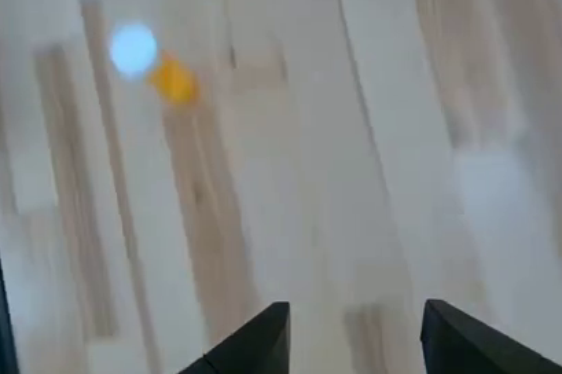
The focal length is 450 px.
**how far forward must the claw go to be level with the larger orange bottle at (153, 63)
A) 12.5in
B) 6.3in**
B)

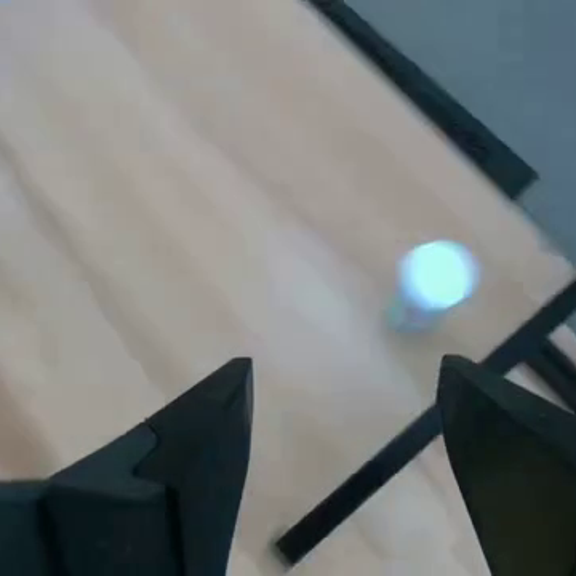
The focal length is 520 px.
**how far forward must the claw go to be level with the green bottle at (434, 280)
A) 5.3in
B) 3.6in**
B)

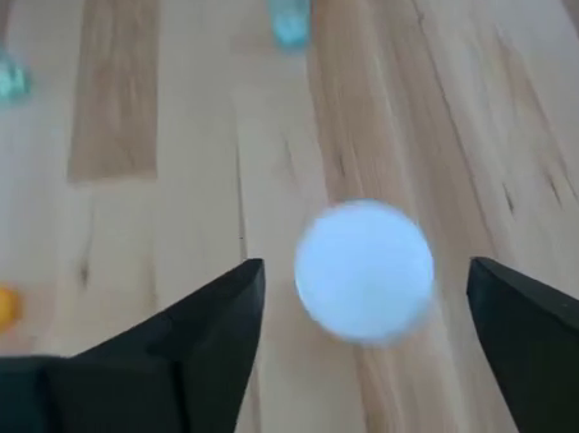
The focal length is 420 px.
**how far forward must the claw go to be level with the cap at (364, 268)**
0.8in

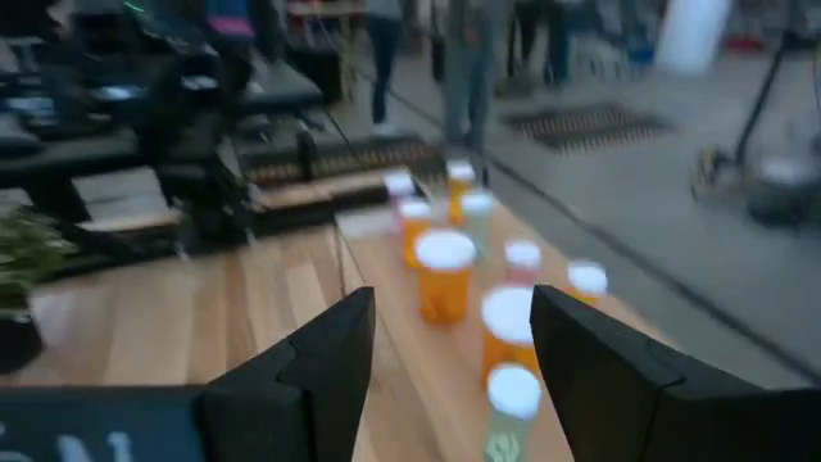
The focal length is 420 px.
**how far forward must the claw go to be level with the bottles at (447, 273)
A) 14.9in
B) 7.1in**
B)

